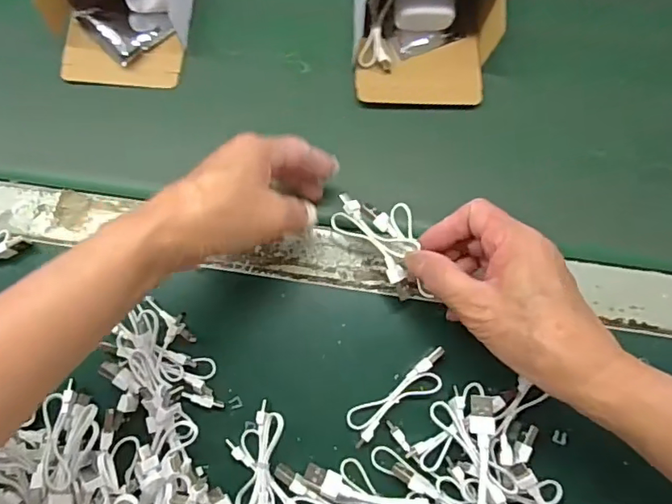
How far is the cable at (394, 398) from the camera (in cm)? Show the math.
Endpoints: (347, 423), (443, 354)
True size: about 7.6 cm
Size in the image = sqrt((443 - 347)^2 + (423 - 354)^2) = 118 px
Focal length: about 520 px
Distance = focal length * true size / size in the image = 520 * 7.6 / 118 = 33.5 cm
